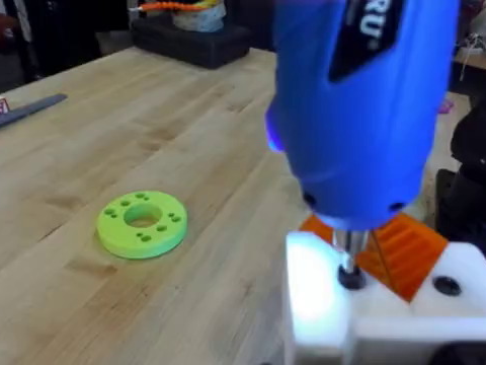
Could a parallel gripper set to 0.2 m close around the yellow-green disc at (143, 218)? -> Yep
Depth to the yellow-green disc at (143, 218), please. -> 40.3 cm
